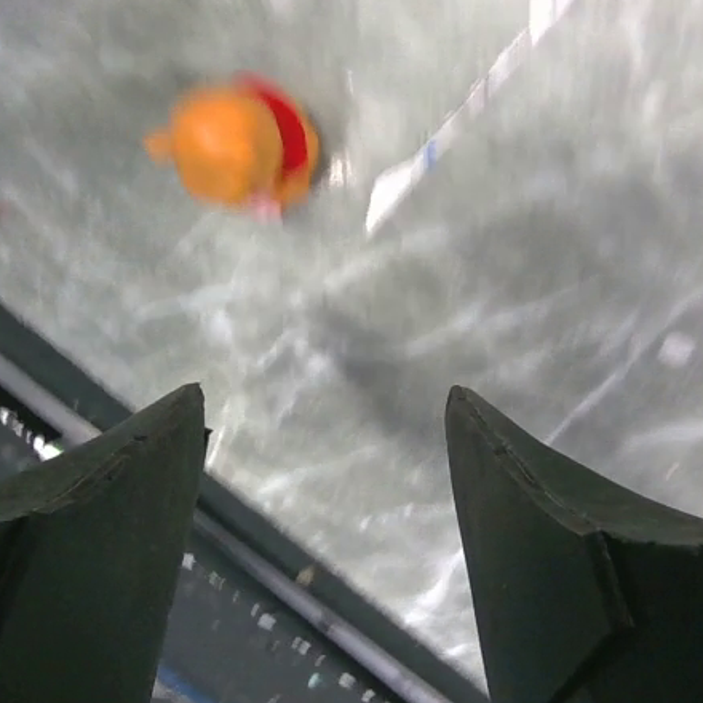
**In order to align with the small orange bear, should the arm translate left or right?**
left

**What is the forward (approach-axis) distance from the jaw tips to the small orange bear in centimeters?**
3.1 cm

